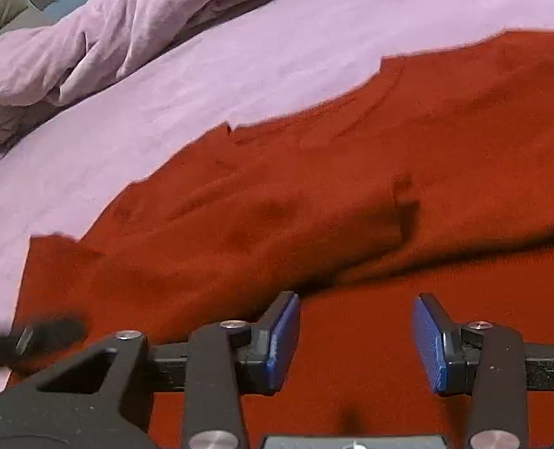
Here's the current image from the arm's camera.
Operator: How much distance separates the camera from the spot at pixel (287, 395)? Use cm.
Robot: 21.7
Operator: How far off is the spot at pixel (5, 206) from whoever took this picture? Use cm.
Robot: 77.3
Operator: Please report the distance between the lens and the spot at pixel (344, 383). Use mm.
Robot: 206
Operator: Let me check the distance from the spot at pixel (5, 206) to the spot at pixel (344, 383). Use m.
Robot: 0.786
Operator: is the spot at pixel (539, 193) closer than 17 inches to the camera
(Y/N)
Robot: Y
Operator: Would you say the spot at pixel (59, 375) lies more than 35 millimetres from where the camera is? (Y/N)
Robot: Y
